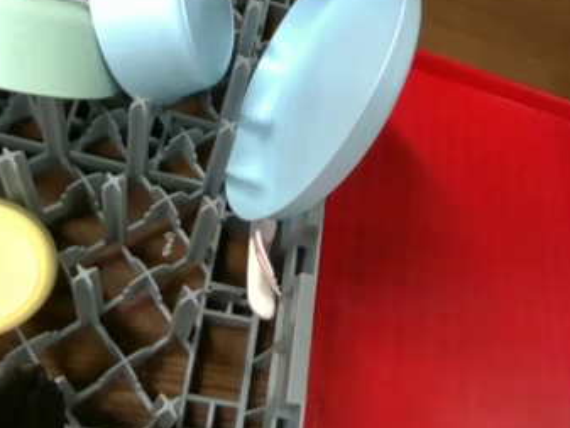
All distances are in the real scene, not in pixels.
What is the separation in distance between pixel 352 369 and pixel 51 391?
0.990 ft

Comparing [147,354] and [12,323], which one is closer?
[12,323]

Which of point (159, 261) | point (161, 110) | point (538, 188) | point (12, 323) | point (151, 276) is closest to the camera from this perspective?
point (12, 323)

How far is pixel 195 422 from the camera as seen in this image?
1.086 feet

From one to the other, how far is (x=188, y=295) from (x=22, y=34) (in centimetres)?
15.9

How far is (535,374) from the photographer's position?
410 mm

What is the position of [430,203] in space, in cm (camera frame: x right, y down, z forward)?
(12.2, -0.9, 45.2)

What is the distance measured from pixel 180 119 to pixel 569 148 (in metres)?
0.38

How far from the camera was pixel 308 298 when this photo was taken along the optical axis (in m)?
0.29

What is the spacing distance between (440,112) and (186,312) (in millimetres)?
316

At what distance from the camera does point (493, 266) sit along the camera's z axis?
17.38 inches

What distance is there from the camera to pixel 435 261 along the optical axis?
0.43m

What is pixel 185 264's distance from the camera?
36.9cm

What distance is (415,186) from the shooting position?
45.5cm

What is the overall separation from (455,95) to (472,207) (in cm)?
11.9

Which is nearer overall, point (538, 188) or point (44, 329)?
point (44, 329)

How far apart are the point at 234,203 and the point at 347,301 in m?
0.11

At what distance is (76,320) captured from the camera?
33.2cm

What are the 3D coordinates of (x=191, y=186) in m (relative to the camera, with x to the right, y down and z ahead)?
(-0.064, -0.019, 0.391)

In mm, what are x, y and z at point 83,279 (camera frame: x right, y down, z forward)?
(-96, 31, 272)

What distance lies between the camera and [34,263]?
24.5 centimetres

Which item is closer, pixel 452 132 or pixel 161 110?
pixel 161 110

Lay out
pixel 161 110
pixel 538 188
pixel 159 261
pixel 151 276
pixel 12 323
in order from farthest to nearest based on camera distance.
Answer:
pixel 538 188 → pixel 161 110 → pixel 159 261 → pixel 151 276 → pixel 12 323
